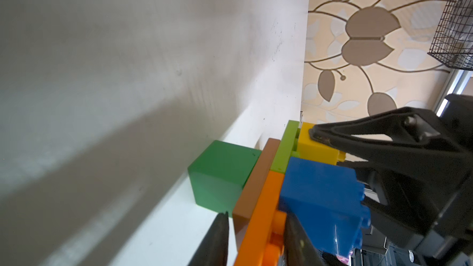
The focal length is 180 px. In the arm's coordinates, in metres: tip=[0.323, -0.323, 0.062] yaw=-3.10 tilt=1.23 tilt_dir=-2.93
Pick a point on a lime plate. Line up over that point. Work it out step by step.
Lime plate: at (286, 147)
Spot straight below the gripper: (183, 200)
Gap right in the picture ≈ 0.045 m
Gap up in the picture ≈ 0.022 m
Picture right, in the arm's axes = (cos(yaw), sin(yaw)) = (cos(-3.10), sin(-3.10)) = (-0.999, -0.042)
Picture up, in the arm's axes = (-sin(yaw), cos(yaw)) = (0.042, -0.999)
Move = gap right * picture right + gap up * picture up = 0.045 * (-0.999, -0.042) + 0.022 * (0.042, -0.999) = (-0.044, -0.024) m
Goal = tip + move = (0.323, -0.323) + (-0.044, -0.024) = (0.279, -0.347) m
Distance to move = sqrt((-0.044)^2 + (-0.024)^2) = 0.050 m
Lined up to begin with (within 0.02 m)? 0.050 >= 0.02, so no
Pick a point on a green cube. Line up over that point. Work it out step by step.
Green cube: at (222, 173)
Spot straight below the gripper: (183, 200)
Gap right in the picture ≈ 0.011 m
Gap up in the picture ≈ 0.017 m
Picture right, in the arm's axes = (cos(yaw), sin(yaw)) = (cos(-3.10), sin(-3.10)) = (-0.999, -0.042)
Picture up, in the arm's axes = (-sin(yaw), cos(yaw)) = (0.042, -0.999)
Move = gap right * picture right + gap up * picture up = 0.011 * (-0.999, -0.042) + 0.017 * (0.042, -0.999) = (-0.010, -0.017) m
Goal = tip + move = (0.323, -0.323) + (-0.010, -0.017) = (0.313, -0.340) m
Distance to move = sqrt((-0.010)^2 + (-0.017)^2) = 0.01972 m
Lined up to begin with (within 0.02 m)? 0.01972 < 0.02, so yes
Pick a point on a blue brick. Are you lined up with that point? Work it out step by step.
Blue brick: at (320, 197)
Spot straight below the gripper: (183, 200)
Gap right in the picture ≈ 0.011 m
Gap up in the picture ≈ 0.016 m
Picture right, in the arm's axes = (cos(yaw), sin(yaw)) = (cos(-3.10), sin(-3.10)) = (-0.999, -0.042)
Picture up, in the arm's axes = (-sin(yaw), cos(yaw)) = (0.042, -0.999)
Move = gap right * picture right + gap up * picture up = 0.011 * (-0.999, -0.042) + 0.016 * (0.042, -0.999) = (-0.010, -0.016) m
Goal = tip + move = (0.323, -0.323) + (-0.010, -0.016) = (0.313, -0.339) m
Distance to move = sqrt((-0.010)^2 + (-0.016)^2) = 0.019 m
Lined up (within 0.02 m)? 0.019 < 0.02, so yes
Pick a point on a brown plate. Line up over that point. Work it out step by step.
Brown plate: at (255, 178)
Spot straight below the gripper: (183, 200)
Gap right in the picture ≈ 0.012 m
Gap up in the picture ≈ 0.018 m
Picture right, in the arm's axes = (cos(yaw), sin(yaw)) = (cos(-3.10), sin(-3.10)) = (-0.999, -0.042)
Picture up, in the arm's axes = (-sin(yaw), cos(yaw)) = (0.042, -0.999)
Move = gap right * picture right + gap up * picture up = 0.012 * (-0.999, -0.042) + 0.018 * (0.042, -0.999) = (-0.011, -0.018) m
Goal = tip + move = (0.323, -0.323) + (-0.011, -0.018) = (0.312, -0.341) m
Distance to move = sqrt((-0.011)^2 + (-0.018)^2) = 0.021 m
Lined up to begin with (within 0.02 m)? 0.021 >= 0.02, so no
